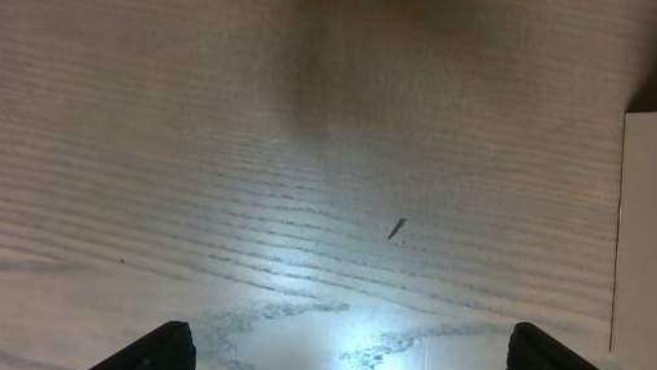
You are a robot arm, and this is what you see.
The depth of the point at (552,316) is 22 cm.
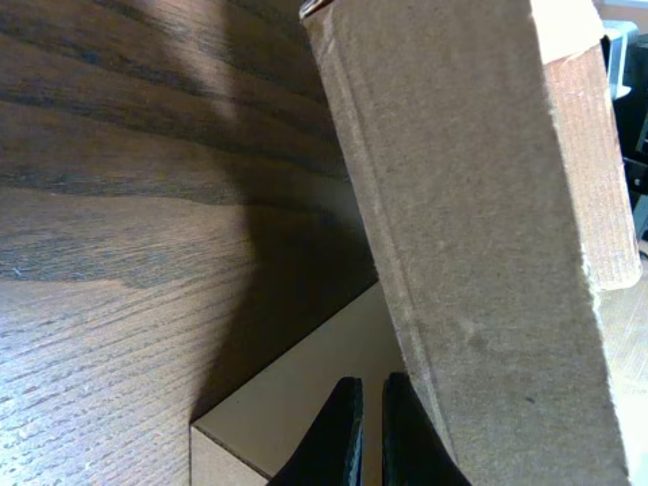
The depth of the point at (555,416) is 9 cm.
